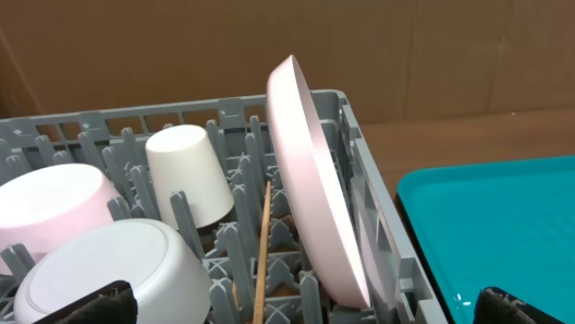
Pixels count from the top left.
[request] I'd like the distance from the camera to the spot at pixel (x=278, y=315). Tell me briefly.
[reply] 25 cm.
[request] Tell me whether the spot at pixel (x=205, y=180) is closer to the camera than the spot at pixel (x=493, y=27). (Y/N)
[reply] Y
[request] Estimate the distance between the camera and the spot at pixel (x=502, y=112). Tell me briefly.
[reply] 59 cm.
[request] Pick the nearer of the spot at pixel (x=485, y=74) and the spot at pixel (x=372, y=174). Tell me briefly.
[reply] Closer: the spot at pixel (x=372, y=174)
[request] Give the 3D distance separating the spot at pixel (x=493, y=27) and the spot at pixel (x=474, y=66). Tell me briefly.
[reply] approx 6 cm
[request] How far is the spot at pixel (x=474, y=66) from me, looking through this camera? Tell me briefly.
[reply] Roughly 56 cm.
